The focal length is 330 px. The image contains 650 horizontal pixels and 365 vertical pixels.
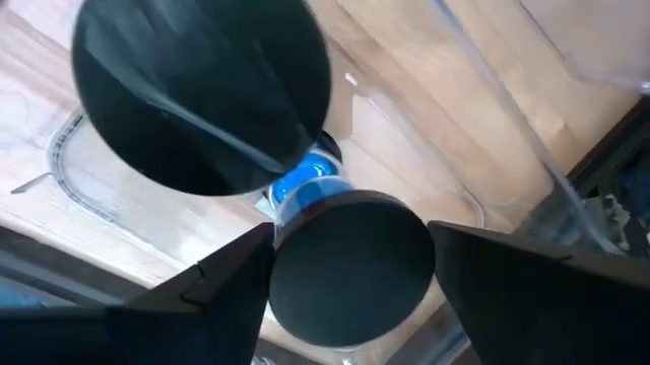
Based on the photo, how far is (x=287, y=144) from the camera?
0.228ft

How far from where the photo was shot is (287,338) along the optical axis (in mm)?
229

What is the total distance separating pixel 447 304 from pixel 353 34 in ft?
0.64

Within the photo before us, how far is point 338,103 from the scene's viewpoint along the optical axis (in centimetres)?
17.6

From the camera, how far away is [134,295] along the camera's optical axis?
191mm

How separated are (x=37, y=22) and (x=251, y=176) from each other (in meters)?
0.14

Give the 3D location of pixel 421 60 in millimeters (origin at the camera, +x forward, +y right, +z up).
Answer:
(176, 52, 65)

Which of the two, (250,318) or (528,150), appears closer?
(250,318)

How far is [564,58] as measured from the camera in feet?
0.63

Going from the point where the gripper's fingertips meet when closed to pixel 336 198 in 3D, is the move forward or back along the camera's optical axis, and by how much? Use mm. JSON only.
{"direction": "back", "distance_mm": 22}

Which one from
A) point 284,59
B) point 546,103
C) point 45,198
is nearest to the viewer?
point 284,59

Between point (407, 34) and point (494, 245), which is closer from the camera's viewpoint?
point (494, 245)

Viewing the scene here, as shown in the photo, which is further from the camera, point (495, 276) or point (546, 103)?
point (546, 103)

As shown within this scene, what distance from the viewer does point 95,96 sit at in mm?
60

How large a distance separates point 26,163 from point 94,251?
5.5 centimetres

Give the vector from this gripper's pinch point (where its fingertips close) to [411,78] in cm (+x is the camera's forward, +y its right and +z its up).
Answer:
(6.9, 3.7, 7.4)

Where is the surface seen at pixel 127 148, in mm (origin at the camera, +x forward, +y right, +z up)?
(64, -38, 7)

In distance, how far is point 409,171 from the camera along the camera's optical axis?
199 millimetres

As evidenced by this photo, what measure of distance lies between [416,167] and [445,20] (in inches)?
3.19

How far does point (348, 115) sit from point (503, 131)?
10.0cm

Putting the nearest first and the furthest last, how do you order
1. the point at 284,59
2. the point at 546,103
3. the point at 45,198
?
the point at 284,59 → the point at 45,198 → the point at 546,103

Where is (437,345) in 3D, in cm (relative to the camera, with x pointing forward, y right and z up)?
(23.7, 8.2, -11.8)

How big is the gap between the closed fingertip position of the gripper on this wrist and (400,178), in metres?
0.10

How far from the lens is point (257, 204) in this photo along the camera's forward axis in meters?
0.18

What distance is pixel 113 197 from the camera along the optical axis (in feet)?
0.56

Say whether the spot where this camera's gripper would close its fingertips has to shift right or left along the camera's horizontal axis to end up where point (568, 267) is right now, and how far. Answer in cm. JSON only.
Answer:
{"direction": "right", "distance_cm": 3.2}
